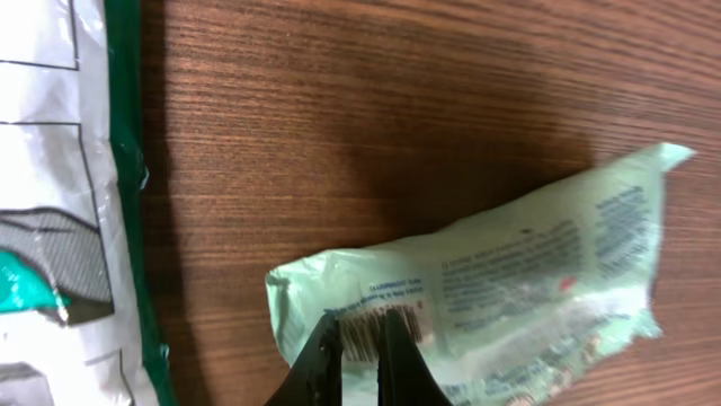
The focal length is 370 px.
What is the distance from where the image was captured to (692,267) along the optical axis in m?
0.164

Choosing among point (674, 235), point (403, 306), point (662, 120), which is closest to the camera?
point (403, 306)

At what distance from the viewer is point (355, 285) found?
98 mm

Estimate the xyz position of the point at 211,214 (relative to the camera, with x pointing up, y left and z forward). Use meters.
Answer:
(-0.003, 0.038, 0.092)

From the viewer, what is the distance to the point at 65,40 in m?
0.061

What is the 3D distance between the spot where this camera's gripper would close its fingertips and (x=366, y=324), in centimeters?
0.3

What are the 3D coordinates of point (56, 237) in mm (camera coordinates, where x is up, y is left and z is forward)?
(-6, 57, 68)

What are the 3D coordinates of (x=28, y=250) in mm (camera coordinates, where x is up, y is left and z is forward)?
(-9, 61, 67)

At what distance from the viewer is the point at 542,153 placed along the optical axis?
0.118 m

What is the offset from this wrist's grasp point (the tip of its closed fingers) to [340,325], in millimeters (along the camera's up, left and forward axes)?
(3, 4, -2)

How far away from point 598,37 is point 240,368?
0.484ft

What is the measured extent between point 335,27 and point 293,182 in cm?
3.9

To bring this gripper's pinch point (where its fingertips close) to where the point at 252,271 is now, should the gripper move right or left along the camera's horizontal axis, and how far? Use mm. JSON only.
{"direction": "left", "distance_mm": 29}

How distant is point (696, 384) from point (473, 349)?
19.1 cm

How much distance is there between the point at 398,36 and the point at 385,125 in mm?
22

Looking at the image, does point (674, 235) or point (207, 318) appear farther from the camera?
point (674, 235)

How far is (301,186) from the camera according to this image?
96 millimetres

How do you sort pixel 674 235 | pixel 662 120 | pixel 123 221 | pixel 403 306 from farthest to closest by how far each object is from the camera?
pixel 674 235
pixel 662 120
pixel 403 306
pixel 123 221

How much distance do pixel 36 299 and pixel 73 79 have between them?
0.042m

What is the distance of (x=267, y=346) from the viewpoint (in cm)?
10.9

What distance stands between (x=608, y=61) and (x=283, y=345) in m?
0.133

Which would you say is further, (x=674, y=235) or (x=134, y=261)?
(x=674, y=235)

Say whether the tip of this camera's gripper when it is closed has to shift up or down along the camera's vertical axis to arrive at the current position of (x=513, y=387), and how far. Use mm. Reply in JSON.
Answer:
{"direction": "down", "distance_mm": 23}

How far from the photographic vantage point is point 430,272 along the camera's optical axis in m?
0.100

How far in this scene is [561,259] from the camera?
106 millimetres

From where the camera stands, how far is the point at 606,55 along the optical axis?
0.114m
